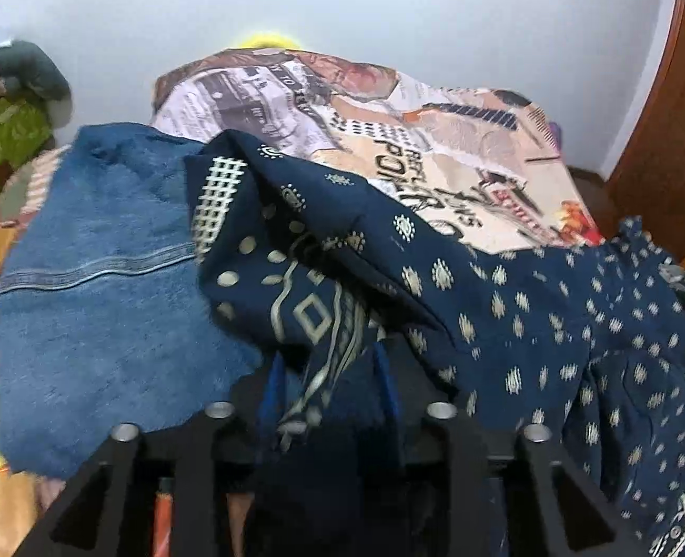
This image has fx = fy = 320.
<question>From the spot at (x=254, y=43), how far is the blue towel-like cloth at (x=109, y=271) in centimetres? Reply in plain English.</question>
<answer>That's roughly 113.8cm.</answer>
<question>From the camera, how far is the blue towel-like cloth at (x=109, y=271) in centimetres? Reply in plain English.</question>
<answer>About 15.2cm from the camera.</answer>
<question>Say the depth of the spot at (x=572, y=368). Measure in centimetres. Reply in plain English.</question>
<answer>15.1cm or so.</answer>
<question>At what distance from the camera does the spot at (x=200, y=431) appear in centimetres? Reply in plain English.</question>
<answer>Roughly 6.5cm from the viewpoint.</answer>
